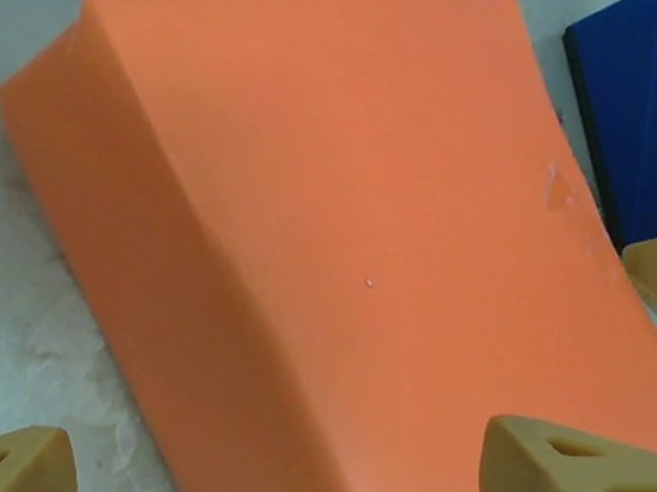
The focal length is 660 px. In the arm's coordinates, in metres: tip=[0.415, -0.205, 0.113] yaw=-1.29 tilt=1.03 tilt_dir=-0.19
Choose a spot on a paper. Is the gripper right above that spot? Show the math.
Paper: at (359, 280)
Where the gripper would land: (41, 467)
Error right in the image ≈ 0.041 m
Error up in the image ≈ 0.038 m
Image right, in the arm's axes = (cos(yaw), sin(yaw)) = (cos(-1.29), sin(-1.29)) = (0.277, -0.961)
Image up, in the arm's axes = (-sin(yaw), cos(yaw)) = (0.961, 0.277)
Move = error right · image right + error up · image up = 0.041 · (0.277, -0.961) + 0.038 · (0.961, 0.277) = (0.048, -0.029) m
New position = tip + move = (0.415, -0.205) + (0.048, -0.029) = (0.463, -0.234) m
Distance to move = √(0.048² + (-0.029)²) = 0.056 m
Lined up (within 0.02 m)? 0.056 ≥ 0.02, so no
